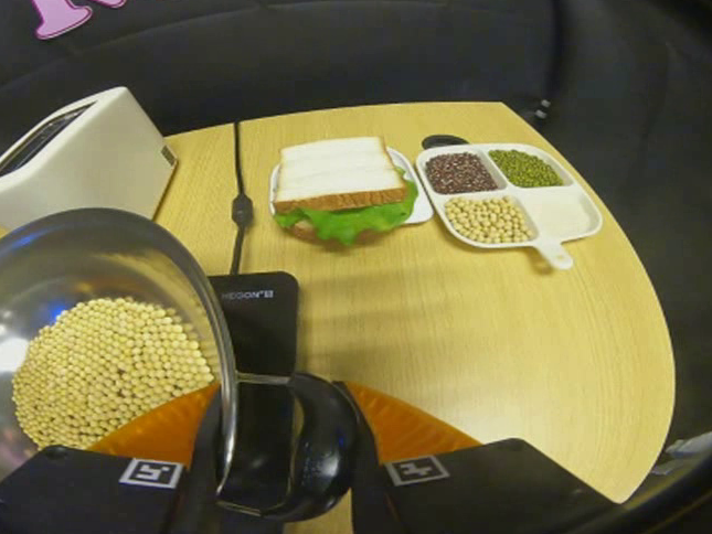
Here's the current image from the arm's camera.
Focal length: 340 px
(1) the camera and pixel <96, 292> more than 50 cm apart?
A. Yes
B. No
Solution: B
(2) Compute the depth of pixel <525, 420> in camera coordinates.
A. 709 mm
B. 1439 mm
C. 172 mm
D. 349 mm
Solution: C
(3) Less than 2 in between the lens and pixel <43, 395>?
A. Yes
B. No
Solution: B
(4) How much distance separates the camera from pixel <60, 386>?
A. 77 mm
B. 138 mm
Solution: B
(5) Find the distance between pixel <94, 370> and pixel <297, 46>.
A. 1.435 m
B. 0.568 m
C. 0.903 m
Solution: B
